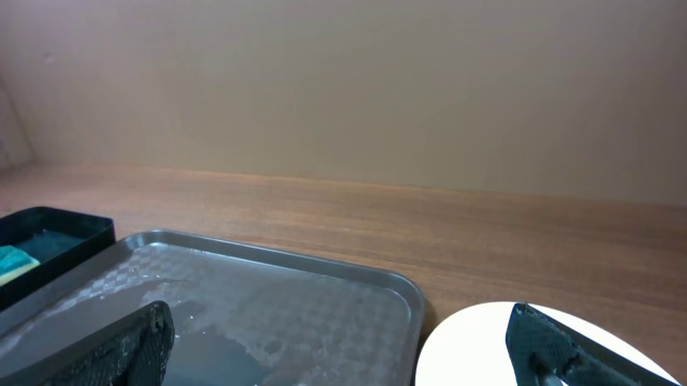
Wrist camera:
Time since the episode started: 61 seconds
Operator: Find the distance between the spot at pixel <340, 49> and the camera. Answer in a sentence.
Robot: The camera is separated from the spot at pixel <340, 49> by 56.0 centimetres.
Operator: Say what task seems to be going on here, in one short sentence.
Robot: The gripper seems to be cleaning up or wiping a wet surface.
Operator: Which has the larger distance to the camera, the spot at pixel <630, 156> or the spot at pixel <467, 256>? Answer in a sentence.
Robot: Of the spot at pixel <630, 156> and the spot at pixel <467, 256>, the one with the larger depth is the spot at pixel <630, 156>.
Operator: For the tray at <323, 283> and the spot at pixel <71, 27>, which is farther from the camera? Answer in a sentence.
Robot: Of the tray at <323, 283> and the spot at pixel <71, 27>, the camera is farther from the spot at pixel <71, 27>.
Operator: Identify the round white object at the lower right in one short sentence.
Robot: It looks like a plate.
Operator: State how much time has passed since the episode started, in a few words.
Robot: 61 seconds
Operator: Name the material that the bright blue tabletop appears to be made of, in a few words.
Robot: The tabletop is brown, and looks like wood.
